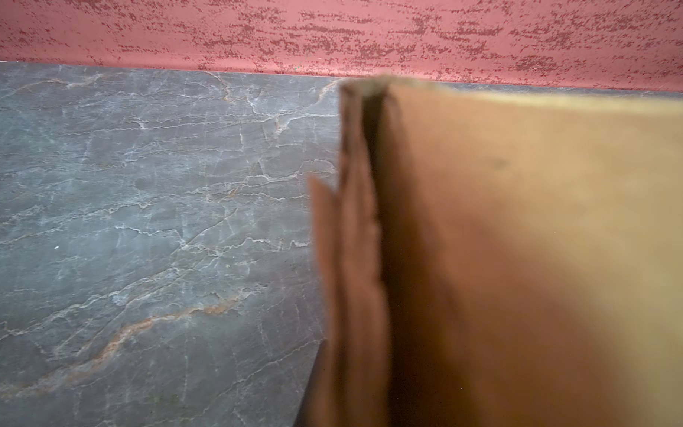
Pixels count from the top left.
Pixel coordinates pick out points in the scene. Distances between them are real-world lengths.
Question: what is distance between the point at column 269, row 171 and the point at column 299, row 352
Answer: Just about 0.140 meters.

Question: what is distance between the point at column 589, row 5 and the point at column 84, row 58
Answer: Just about 0.595 meters.

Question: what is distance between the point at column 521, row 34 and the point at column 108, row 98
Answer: Just about 0.465 meters.

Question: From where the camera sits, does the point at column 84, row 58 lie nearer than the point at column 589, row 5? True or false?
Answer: false

